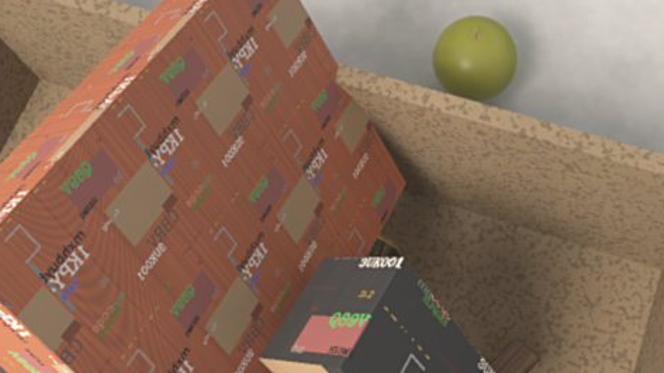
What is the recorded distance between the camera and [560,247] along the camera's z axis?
663 mm

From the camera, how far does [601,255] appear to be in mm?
655

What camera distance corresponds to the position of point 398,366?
0.455 meters

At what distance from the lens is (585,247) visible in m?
0.659

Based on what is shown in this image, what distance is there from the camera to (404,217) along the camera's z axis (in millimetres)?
693
